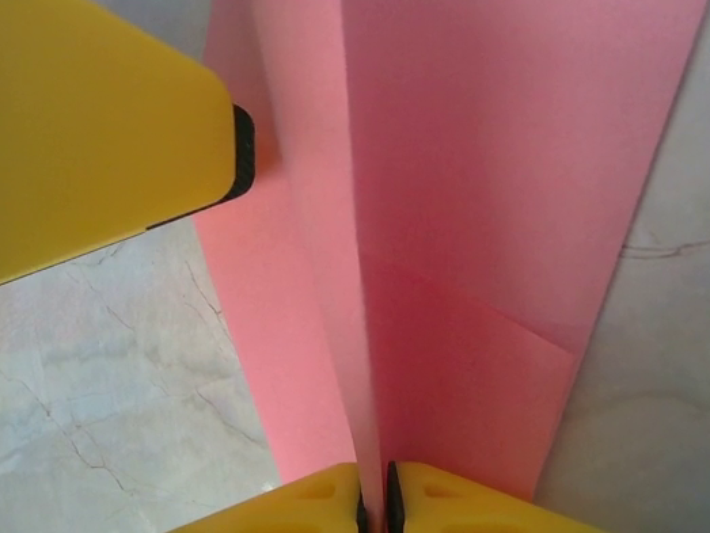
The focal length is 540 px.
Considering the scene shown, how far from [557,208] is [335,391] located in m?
0.052

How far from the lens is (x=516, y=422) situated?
0.256 ft

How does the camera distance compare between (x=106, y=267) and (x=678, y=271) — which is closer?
(x=678, y=271)

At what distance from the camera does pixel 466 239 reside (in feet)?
0.263

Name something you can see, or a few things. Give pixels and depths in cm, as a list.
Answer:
- pink paper (530,164): 7.4 cm

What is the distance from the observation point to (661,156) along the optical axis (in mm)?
66

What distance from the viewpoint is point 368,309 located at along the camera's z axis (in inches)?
3.65

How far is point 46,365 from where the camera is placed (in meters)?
0.188

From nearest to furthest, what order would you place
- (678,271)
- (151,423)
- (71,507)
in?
(678,271)
(151,423)
(71,507)

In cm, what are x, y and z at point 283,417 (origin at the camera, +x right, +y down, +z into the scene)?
(-1.5, 3.2, 11.1)

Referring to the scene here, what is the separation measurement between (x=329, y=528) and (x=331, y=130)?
0.211 feet

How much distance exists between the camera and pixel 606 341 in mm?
71

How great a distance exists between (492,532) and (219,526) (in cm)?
3.6

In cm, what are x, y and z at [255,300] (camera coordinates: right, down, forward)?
(-2.1, 0.7, 11.4)

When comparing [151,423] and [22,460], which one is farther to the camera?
[22,460]

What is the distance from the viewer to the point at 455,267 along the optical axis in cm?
8.2

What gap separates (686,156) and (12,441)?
0.248m

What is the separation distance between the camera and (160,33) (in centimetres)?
13.2
